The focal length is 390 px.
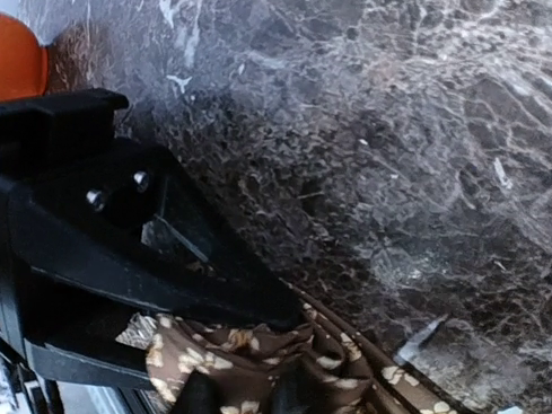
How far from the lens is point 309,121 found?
104 mm

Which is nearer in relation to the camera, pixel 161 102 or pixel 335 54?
pixel 335 54

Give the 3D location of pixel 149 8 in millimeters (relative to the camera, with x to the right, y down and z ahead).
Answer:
(-57, -92, 155)

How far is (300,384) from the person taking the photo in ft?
0.26

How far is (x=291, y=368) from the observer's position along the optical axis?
8.6 cm

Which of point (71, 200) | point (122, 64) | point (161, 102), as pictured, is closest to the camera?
point (71, 200)

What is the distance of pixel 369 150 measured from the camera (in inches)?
3.65

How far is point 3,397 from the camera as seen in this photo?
2.71m

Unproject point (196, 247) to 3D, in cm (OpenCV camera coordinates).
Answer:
(-2.5, 1.3, 12.0)

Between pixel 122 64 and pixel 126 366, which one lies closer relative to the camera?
pixel 126 366

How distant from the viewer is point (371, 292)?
97 mm

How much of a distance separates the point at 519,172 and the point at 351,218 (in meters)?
0.04

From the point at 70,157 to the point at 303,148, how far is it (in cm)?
7.6

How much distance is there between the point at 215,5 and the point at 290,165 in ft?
0.22

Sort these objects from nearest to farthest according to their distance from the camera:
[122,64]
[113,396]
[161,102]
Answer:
[161,102]
[122,64]
[113,396]

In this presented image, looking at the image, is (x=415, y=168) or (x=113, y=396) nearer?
(x=415, y=168)

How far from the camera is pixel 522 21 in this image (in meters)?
0.06

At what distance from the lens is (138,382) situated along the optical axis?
105mm

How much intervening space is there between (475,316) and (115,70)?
0.20m

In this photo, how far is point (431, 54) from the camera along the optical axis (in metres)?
0.08

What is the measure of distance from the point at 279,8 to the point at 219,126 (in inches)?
1.80

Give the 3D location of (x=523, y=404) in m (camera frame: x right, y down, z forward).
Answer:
(0.058, 0.046, 0.070)

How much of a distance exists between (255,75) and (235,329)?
0.247 feet
